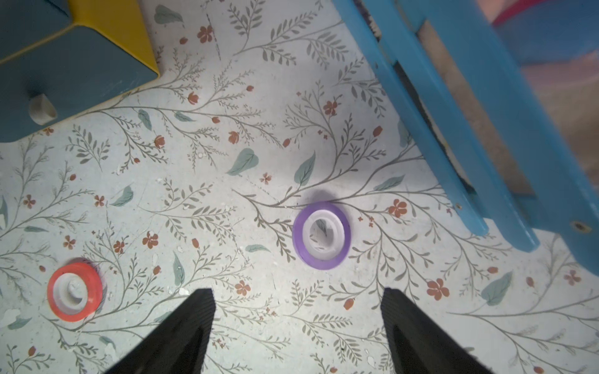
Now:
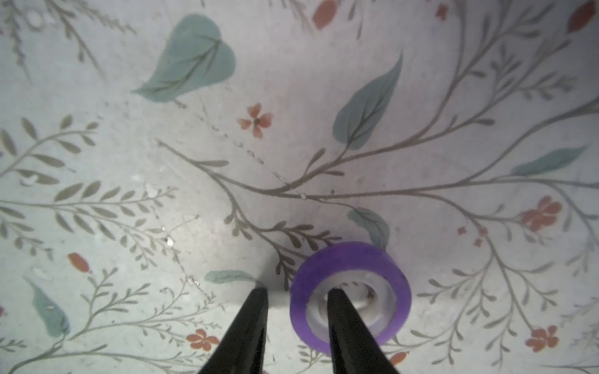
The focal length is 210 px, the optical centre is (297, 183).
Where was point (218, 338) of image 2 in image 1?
[250, 286]
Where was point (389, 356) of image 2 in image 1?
[343, 303]
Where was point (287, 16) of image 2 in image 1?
[274, 145]
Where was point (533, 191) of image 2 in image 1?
[388, 197]
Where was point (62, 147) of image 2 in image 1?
[199, 194]
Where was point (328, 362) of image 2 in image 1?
[309, 305]
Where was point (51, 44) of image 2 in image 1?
[203, 161]
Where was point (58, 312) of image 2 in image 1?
[181, 270]
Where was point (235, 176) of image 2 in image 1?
[258, 200]
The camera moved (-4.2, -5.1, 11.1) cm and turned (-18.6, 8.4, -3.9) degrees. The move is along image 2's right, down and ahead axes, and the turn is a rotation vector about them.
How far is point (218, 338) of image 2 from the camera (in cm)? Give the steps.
Match in image 1: (250, 286)
Lens distortion: small, but non-square pixels can throw off triangulation
Depth by eye ~ 10.4 cm
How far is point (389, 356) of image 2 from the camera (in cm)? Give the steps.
Match in image 1: (343, 303)
Lens distortion: small, but non-square pixels can throw off triangulation
Depth by eye ~ 11.4 cm
